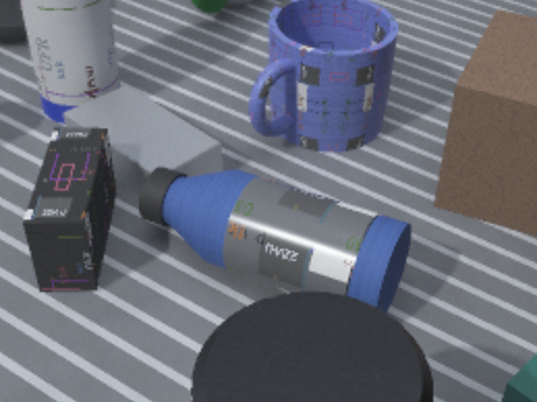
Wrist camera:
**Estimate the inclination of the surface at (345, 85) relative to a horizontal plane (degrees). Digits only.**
89

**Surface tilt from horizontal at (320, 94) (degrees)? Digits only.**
89

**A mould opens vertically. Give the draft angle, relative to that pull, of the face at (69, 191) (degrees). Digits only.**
90

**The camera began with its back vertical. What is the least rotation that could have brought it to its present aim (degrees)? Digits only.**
40

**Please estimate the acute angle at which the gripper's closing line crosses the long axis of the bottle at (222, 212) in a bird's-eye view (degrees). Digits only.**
23

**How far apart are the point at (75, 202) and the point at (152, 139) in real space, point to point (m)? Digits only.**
0.09

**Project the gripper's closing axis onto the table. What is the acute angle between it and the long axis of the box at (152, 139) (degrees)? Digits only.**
41

